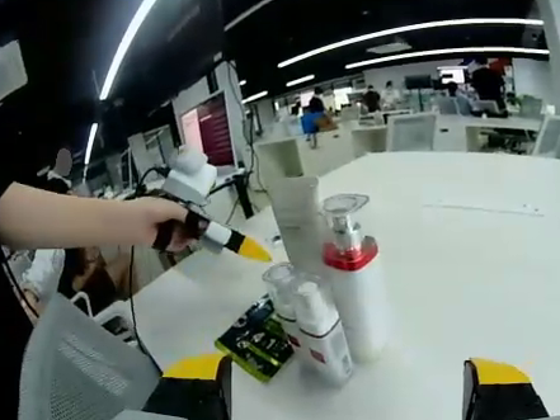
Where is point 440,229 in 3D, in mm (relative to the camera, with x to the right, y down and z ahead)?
(289, 31, 423)

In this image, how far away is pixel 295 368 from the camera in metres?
0.250

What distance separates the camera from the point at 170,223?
0.349m

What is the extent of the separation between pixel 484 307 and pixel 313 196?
24.1 cm

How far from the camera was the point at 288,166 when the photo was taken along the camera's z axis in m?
3.765

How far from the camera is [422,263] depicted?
0.350 meters

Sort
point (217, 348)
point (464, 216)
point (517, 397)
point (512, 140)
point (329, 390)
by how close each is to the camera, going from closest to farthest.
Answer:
point (517, 397) → point (329, 390) → point (217, 348) → point (464, 216) → point (512, 140)

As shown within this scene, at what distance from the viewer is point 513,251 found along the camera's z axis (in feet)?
0.947

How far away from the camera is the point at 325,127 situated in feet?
9.911

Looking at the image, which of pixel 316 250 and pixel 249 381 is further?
pixel 249 381

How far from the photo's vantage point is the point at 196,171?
0.355 metres

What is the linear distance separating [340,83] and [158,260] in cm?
485.8

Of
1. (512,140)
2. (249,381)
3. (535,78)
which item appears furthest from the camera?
(535,78)

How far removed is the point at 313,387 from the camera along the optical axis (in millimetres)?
220

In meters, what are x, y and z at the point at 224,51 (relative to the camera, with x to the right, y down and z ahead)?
(-0.151, -0.372, 0.544)

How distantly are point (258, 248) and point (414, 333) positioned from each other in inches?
8.87

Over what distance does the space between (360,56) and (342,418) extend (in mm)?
5898

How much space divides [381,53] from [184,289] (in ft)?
18.791

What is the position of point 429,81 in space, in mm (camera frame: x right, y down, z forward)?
(2697, -2575, 4123)

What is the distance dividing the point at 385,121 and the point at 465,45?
3469mm

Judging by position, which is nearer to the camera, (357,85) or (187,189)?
(187,189)

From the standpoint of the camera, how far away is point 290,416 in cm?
19.5
